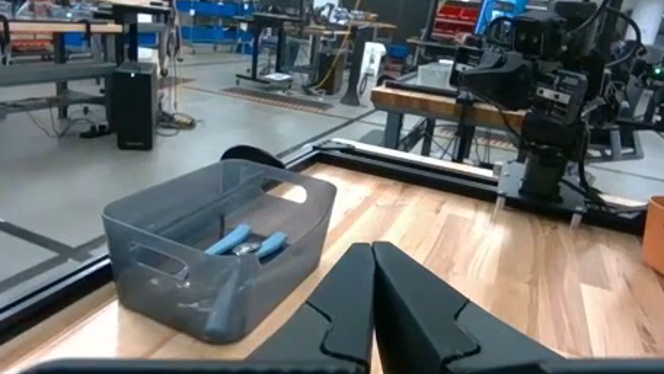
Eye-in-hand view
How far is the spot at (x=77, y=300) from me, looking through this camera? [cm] 38.2 centimetres.
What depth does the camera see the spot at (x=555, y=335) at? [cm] 42.0 centimetres.
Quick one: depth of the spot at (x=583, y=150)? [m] 0.660 metres.
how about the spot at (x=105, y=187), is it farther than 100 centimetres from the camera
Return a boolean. True
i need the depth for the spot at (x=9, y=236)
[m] 2.163 metres.
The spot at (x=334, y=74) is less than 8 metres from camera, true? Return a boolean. True
